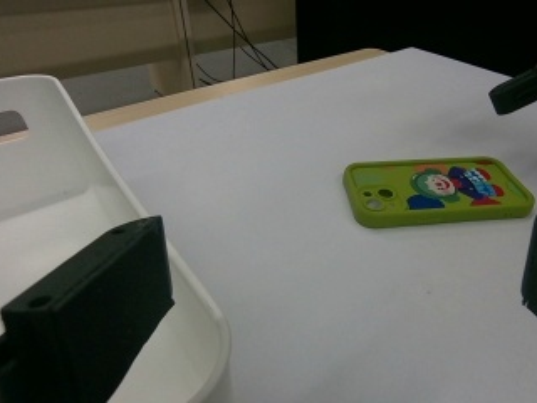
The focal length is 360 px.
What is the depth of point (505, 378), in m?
0.192
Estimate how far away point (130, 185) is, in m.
0.316
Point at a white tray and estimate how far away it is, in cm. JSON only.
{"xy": [46, 195], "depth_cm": 28.6}
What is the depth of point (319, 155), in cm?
37.5
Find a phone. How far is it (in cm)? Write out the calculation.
Location: (410, 192)
Edges: (348, 196), (524, 187)
Apparent size = sqrt((524 - 348)^2 + (196 - 187)^2) = 176 px
True size: about 15.6 cm
Distance from the camera = focal length * true size / apparent size = 360 * 15.6 / 176 = 31.9 cm
